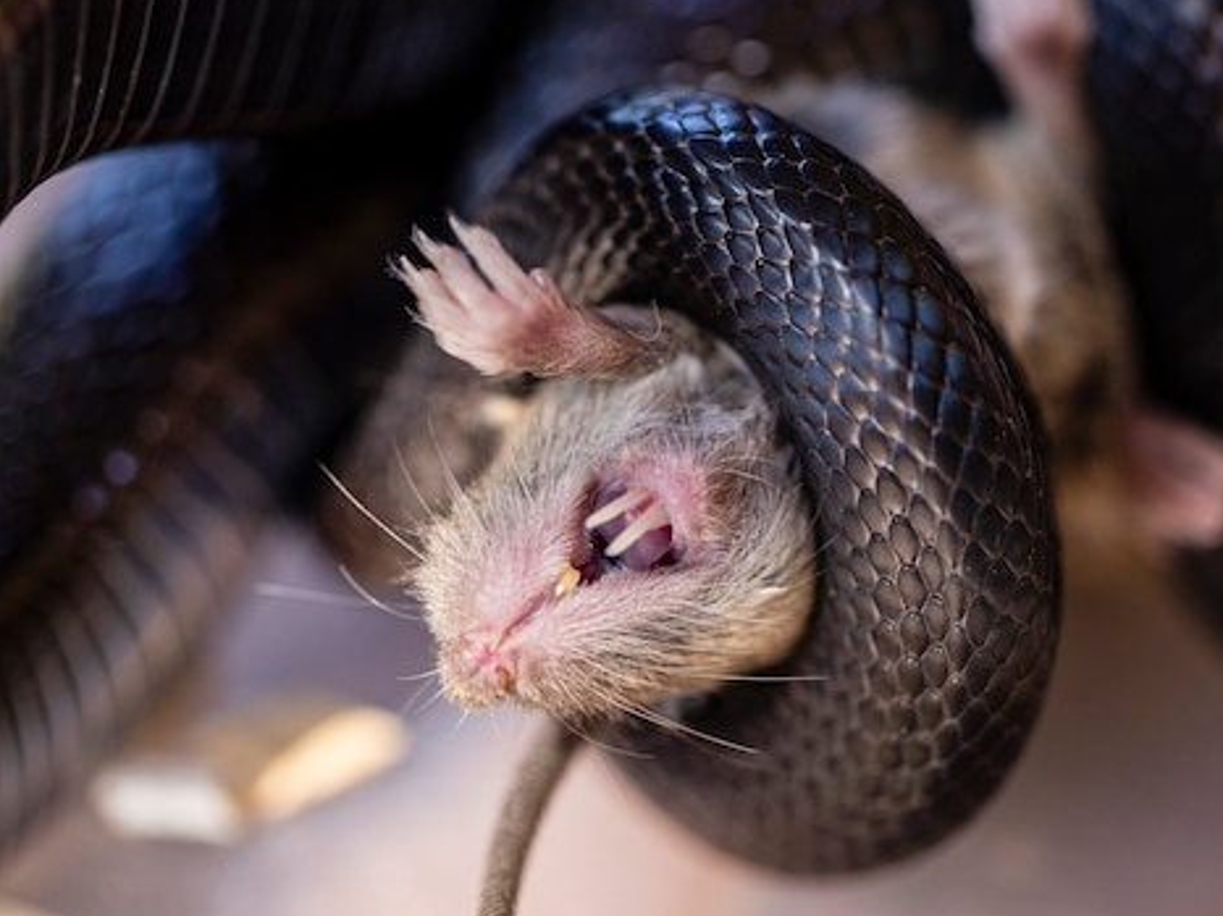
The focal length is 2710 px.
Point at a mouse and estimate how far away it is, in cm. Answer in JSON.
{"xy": [694, 444], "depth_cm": 17.8}
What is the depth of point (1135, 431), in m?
0.222
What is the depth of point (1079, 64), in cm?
21.9
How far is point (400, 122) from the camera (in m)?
0.229
